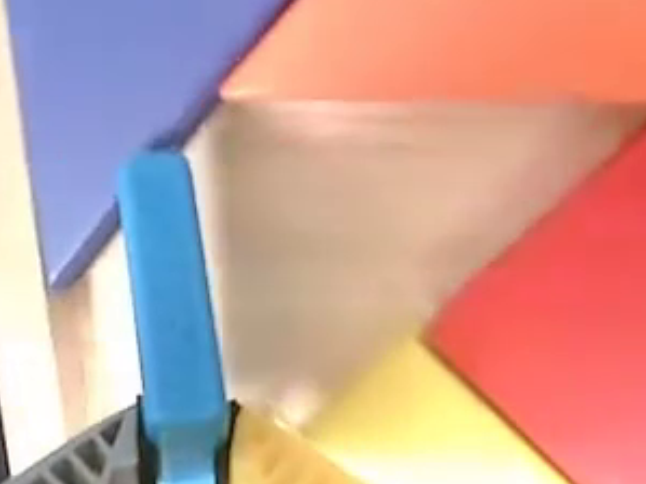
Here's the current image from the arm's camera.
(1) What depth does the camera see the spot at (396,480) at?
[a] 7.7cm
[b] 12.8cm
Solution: [b]
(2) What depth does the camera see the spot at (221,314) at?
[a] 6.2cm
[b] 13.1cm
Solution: [b]
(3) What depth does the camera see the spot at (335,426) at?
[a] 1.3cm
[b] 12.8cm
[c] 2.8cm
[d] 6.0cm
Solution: [b]
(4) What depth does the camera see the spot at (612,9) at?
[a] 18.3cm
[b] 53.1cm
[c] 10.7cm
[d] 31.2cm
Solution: [c]
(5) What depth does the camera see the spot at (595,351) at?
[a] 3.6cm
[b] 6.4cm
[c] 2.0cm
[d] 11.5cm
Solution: [d]
